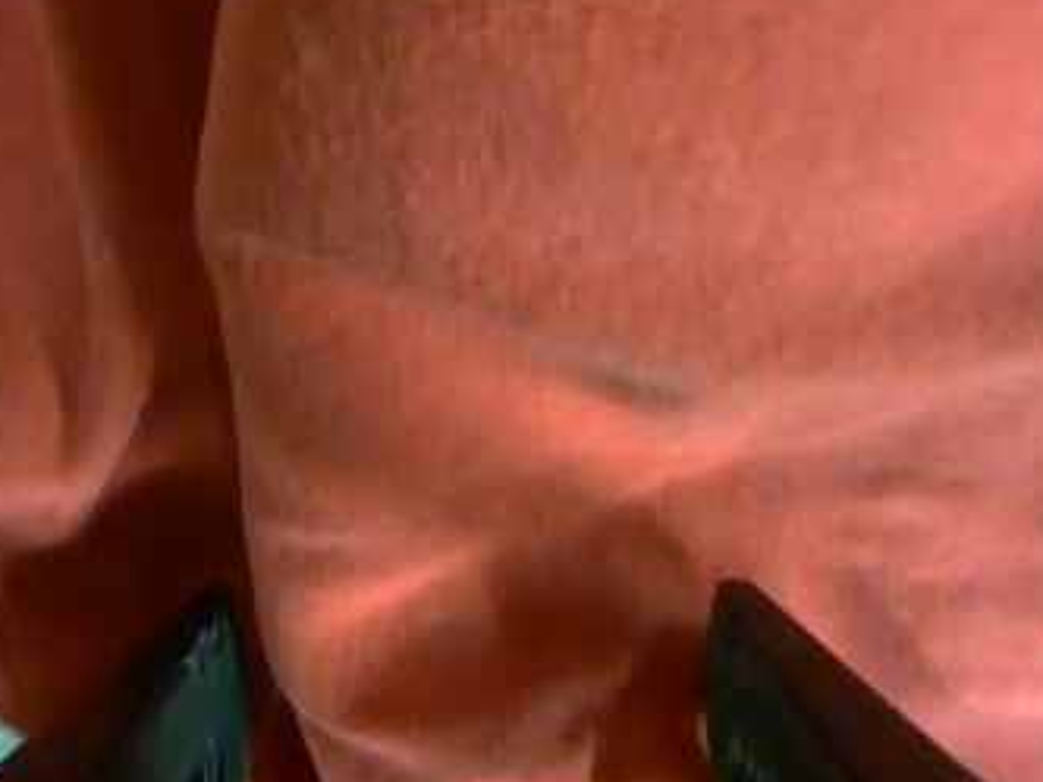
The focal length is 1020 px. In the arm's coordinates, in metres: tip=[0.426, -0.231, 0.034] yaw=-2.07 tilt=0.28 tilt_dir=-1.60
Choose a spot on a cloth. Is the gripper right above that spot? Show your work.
Cloth: pixel (497, 174)
Going straight down, the gripper lands at: (474, 636)
Offset right in the picture ≈ -0.003 m
Offset up in the picture ≈ 0.050 m
Picture right, in the arm's axes = (cos(yaw), sin(yaw)) = (cos(-2.07), sin(-2.07)) = (-0.479, -0.878)
Picture up, in the arm's axes = (-sin(yaw), cos(yaw)) = (0.878, -0.479)
Move = offset right * picture right + offset up * picture up = -0.003 * (-0.479, -0.878) + 0.050 * (0.878, -0.479) = (0.045, -0.021) m
Goal = tip + move = (0.426, -0.231) + (0.045, -0.021) = (0.471, -0.252) m
Distance to move = sqrt(0.045^2 + (-0.021)^2) = 0.050 m
Lined up (within 0.02 m)? 0.050 >= 0.02, so no
